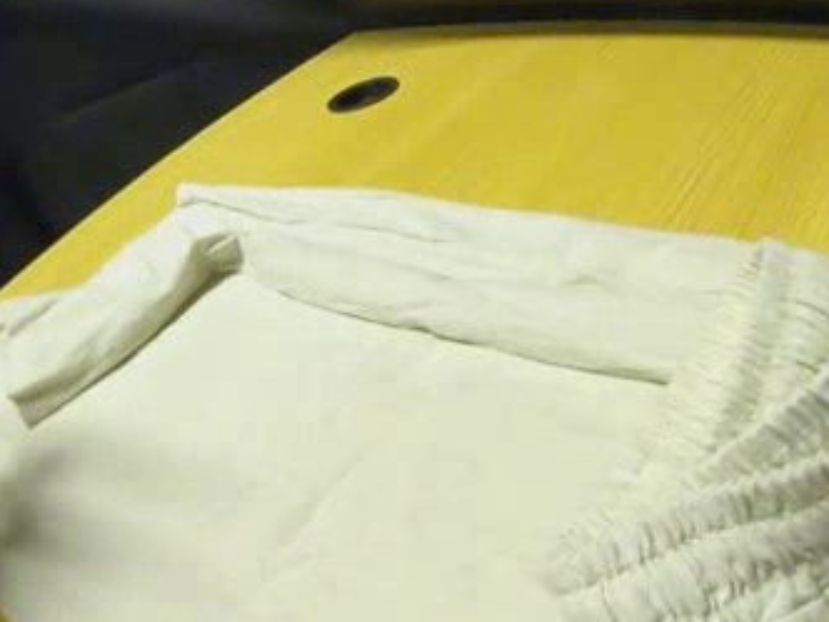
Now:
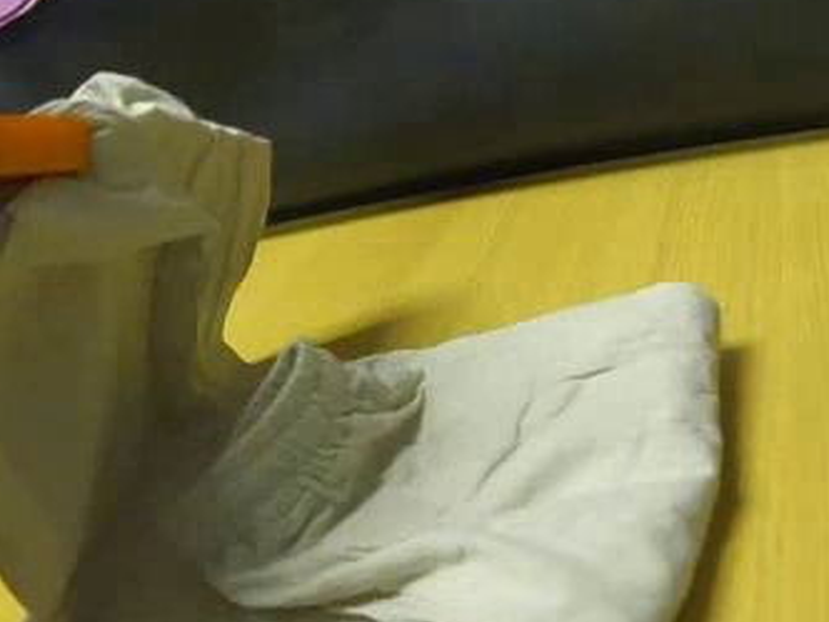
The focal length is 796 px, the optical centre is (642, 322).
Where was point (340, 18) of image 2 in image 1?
out of view
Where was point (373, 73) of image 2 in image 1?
out of view
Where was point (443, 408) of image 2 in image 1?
out of view
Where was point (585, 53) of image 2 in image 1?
out of view
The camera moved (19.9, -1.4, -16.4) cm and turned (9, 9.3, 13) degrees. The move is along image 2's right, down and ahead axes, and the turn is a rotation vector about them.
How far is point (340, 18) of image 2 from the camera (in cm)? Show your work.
In image 1: out of view, so can't triangulate
Depth by eye ≈ 57.6 cm
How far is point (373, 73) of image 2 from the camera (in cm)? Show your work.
In image 1: out of view, so can't triangulate
Depth by eye ≈ 60.9 cm
